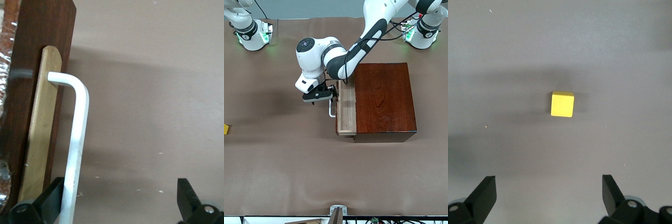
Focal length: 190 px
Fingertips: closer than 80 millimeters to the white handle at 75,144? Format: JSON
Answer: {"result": true}
